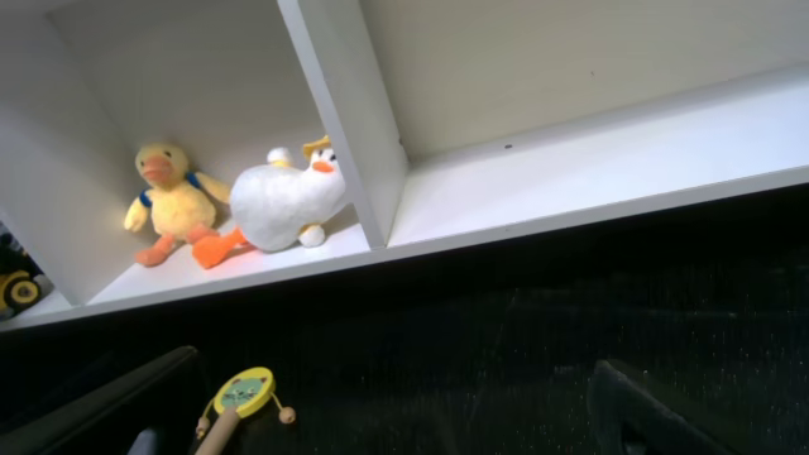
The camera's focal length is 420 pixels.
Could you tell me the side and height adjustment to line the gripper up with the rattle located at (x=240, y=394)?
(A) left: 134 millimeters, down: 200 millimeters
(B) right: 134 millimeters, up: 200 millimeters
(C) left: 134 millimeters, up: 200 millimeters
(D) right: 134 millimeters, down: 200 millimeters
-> (A) left: 134 millimeters, down: 200 millimeters
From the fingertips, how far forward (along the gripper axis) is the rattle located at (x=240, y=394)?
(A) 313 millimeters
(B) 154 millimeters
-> (B) 154 millimeters
